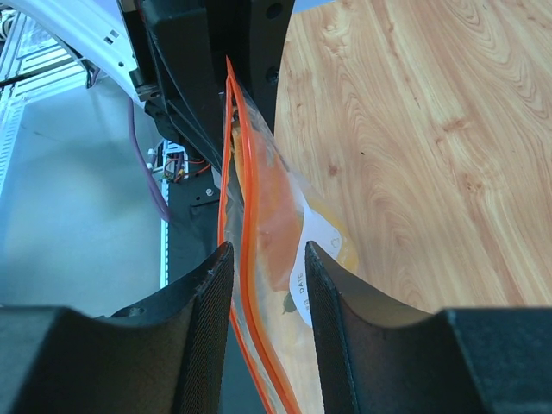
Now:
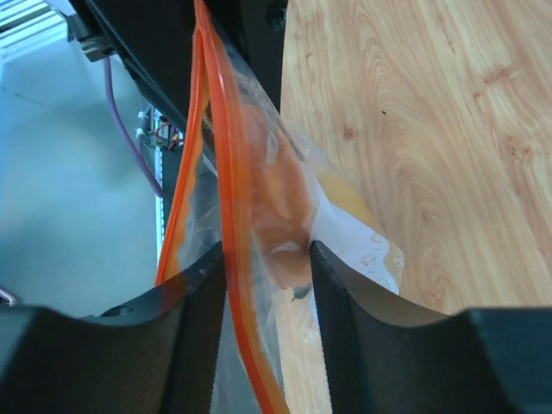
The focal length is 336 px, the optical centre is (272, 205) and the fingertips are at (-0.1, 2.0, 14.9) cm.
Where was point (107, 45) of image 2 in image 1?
[155, 90]
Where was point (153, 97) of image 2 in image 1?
[184, 129]
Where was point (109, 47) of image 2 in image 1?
[155, 92]
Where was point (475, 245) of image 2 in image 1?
[441, 264]
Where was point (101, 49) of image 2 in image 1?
[150, 93]
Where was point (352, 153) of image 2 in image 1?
[336, 187]
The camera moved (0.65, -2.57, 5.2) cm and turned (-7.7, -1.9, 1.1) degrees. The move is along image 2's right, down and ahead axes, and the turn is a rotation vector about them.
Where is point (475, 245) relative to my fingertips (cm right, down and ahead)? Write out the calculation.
Match in image 1: (441, 264)
Lens distortion: small
With the camera's turn undone = (441, 264) rotated by (7.7, 1.9, -1.1) degrees = (453, 216)
Shift in y = 216 − 245 = -29 px
Pixels from centre = 216 − 205 = 11 px
Depth = (focal length × move down − pixels from centre × move ahead) ÷ shift = (336 × (-2.57) − 11 × 5.2) ÷ (-29) = (-863.52 − 57.2) ÷ (-29) = -920.72 ÷ (-29) = 31.7 cm
Right of the camera ≈ 19.4 cm
Down from the camera ≈ 3.8 cm
From the fingertips = (right, down, depth) − fingertips = (19.4, 3.8, 31.7) − (-0.1, 2.0, 14.9) = (19.5, 1.8, 16.8) cm
If I closed now, would that point be between the fingertips? no
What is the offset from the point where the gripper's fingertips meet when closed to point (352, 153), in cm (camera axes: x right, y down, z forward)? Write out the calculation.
Match in image 1: (336, 187)
Lens distortion: small
With the camera's turn undone = (336, 187) rotated by (7.7, 1.9, -1.1) degrees = (348, 139)
Shift in y = 139 − 153 = -14 px
Pixels from centre = 139 − 205 = -66 px
Depth = (focal length × move down − pixels from centre × move ahead) ÷ shift = (336 × (-2.57) − (-66) × 5.2) ÷ (-14) = (-863.52 − (-343.2)) ÷ (-14) = -520.32 ÷ (-14) = 37.2 cm
Right of the camera = (x − centre x) × depth ÷ focal length = (352 − 272) × 37.2 ÷ 336 = 8.9 cm
Down from the camera = (y − centre y) × depth ÷ focal length = (153 − 205) × 37.2 ÷ 336 = -5.8 cm
From the fingertips = (right, down, depth) − fingertips = (8.9, -5.8, 37.2) − (-0.1, 2.0, 14.9) = (9.0, -7.8, 22.3) cm
If I closed now, would that point be between the fingertips? no
